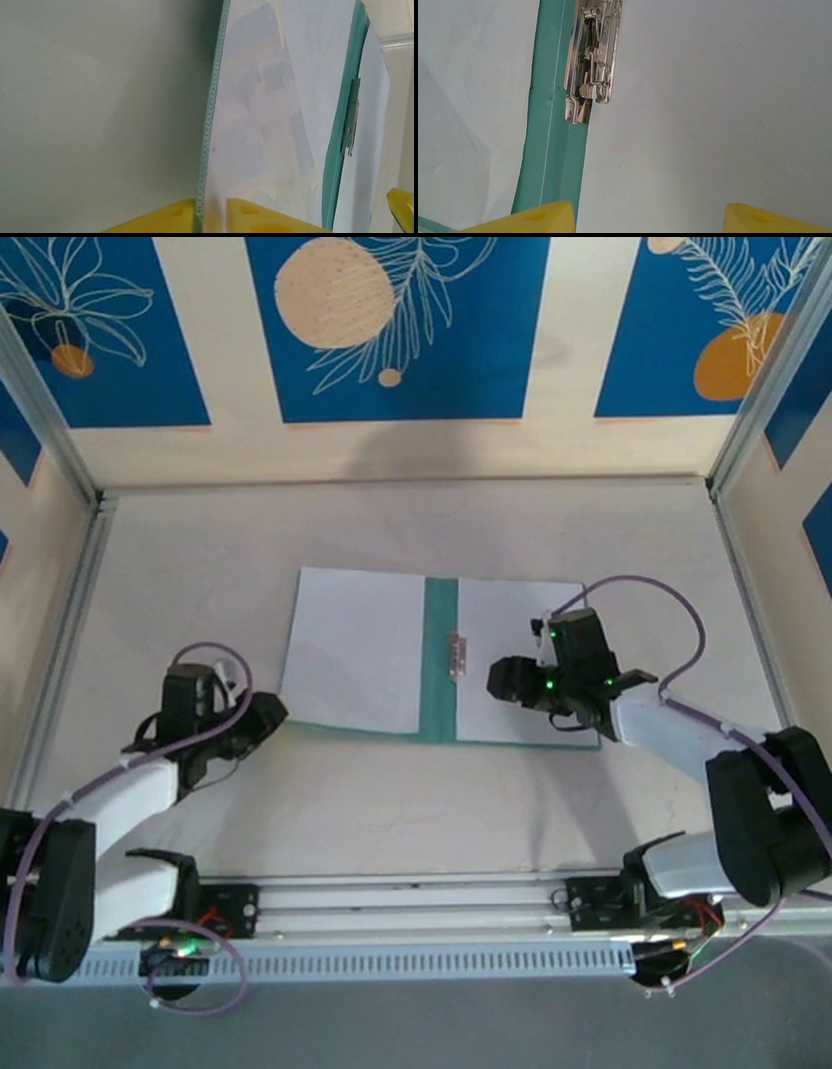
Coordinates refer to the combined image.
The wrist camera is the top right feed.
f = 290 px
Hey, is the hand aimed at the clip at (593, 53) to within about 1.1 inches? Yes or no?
No
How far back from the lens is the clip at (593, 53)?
The clip at (593, 53) is at a depth of 6.9 inches.
